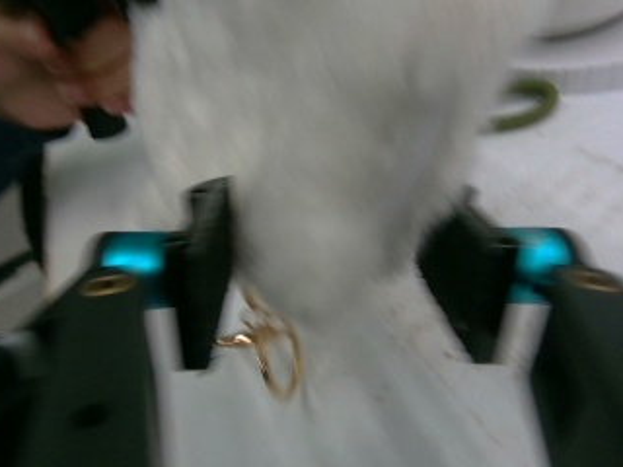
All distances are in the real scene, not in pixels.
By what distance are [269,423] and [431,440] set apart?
0.183 feet

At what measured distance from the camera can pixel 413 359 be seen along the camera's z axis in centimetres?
15.4

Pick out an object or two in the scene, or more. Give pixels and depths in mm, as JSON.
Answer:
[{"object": "gold clasp", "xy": [269, 345], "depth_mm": 174}]

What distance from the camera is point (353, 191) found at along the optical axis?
9.8cm

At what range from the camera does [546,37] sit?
0.784ft

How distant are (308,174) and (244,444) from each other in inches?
4.14

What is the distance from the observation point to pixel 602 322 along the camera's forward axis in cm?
6.4

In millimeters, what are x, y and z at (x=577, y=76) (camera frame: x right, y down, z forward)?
(134, -79, 219)

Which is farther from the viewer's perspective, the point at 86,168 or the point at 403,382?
the point at 86,168

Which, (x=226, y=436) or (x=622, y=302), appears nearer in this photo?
(x=622, y=302)

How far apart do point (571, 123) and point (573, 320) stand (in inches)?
7.18

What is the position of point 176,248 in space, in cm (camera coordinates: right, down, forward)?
(-2.8, 0.3, 8.5)

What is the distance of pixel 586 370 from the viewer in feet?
0.194

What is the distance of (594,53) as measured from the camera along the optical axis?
221 millimetres

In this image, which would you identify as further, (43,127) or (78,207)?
(78,207)

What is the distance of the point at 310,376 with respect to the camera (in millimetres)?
160

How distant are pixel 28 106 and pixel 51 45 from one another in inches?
2.28

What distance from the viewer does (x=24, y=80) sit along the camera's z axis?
22.8 centimetres
